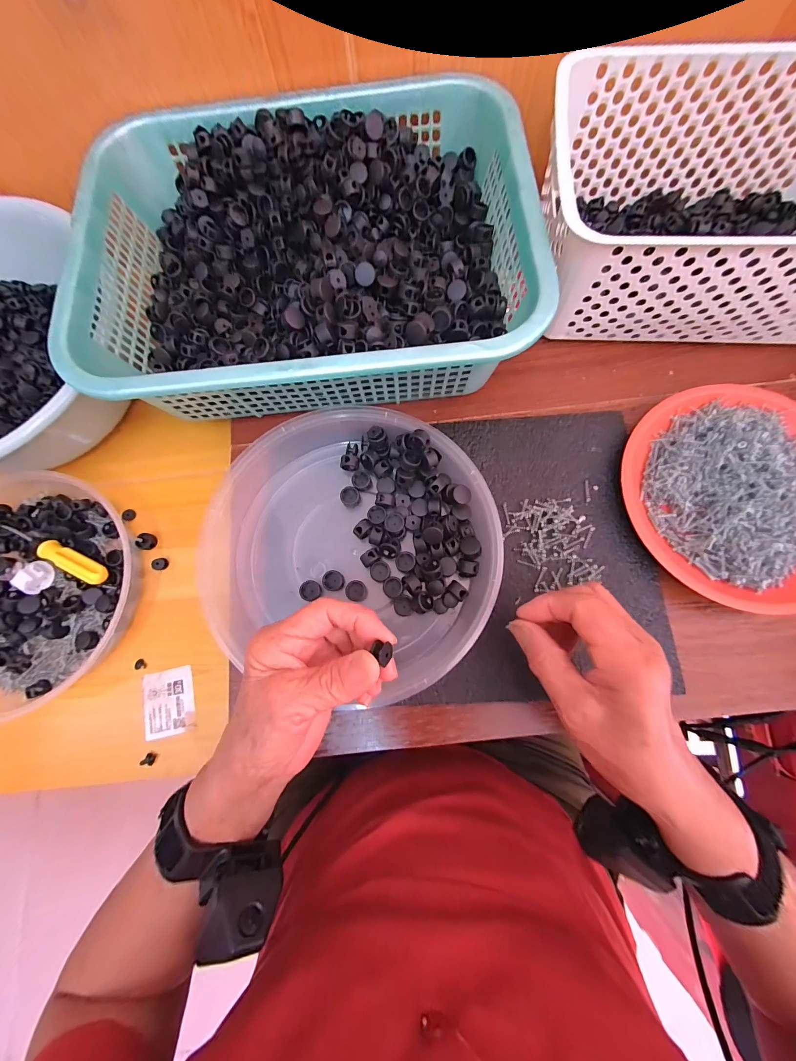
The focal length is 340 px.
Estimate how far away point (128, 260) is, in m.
0.264
